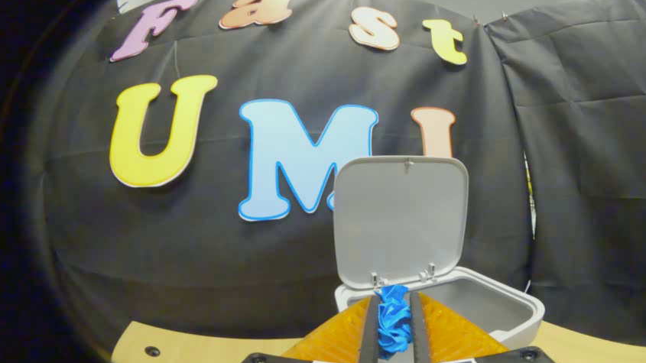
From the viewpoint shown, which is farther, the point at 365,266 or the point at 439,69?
the point at 439,69

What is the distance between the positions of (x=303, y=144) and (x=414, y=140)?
1.054 feet

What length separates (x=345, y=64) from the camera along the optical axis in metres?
0.645

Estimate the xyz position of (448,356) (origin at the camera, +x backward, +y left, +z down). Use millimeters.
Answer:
(-61, -42, 76)

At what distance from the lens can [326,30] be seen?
2.109ft

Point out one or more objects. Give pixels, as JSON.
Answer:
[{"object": "grey garbage bin", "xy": [500, 316]}, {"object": "blue crumpled paper", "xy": [393, 319]}]

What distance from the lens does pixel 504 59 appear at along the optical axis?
1.931 ft

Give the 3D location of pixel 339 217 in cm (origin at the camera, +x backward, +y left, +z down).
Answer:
(-32.5, -2.1, 5.5)

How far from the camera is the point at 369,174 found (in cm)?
32.3

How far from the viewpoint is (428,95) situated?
68.3cm

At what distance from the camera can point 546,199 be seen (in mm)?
523

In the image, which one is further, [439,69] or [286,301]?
[439,69]

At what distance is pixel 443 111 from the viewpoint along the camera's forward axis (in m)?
0.689

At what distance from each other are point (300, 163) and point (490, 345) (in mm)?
578

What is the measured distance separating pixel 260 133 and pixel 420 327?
0.590 m

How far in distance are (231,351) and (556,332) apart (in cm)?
85.5

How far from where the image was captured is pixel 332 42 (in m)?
0.644
